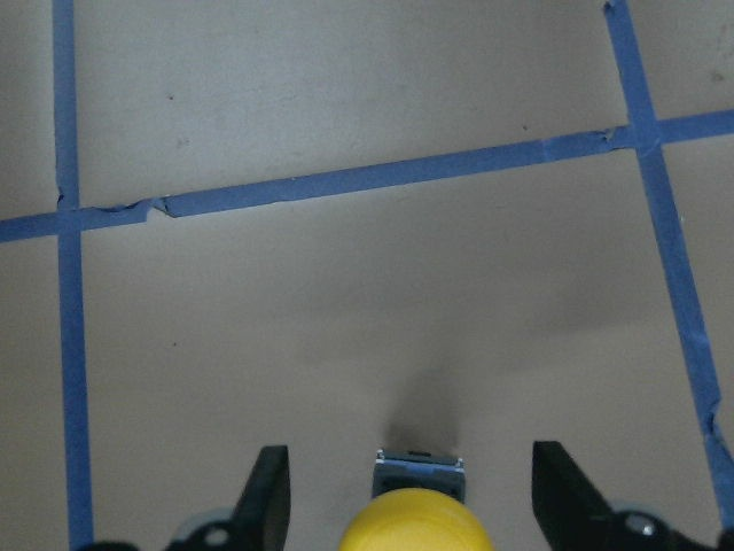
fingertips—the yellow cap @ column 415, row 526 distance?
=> 3.1 centimeters
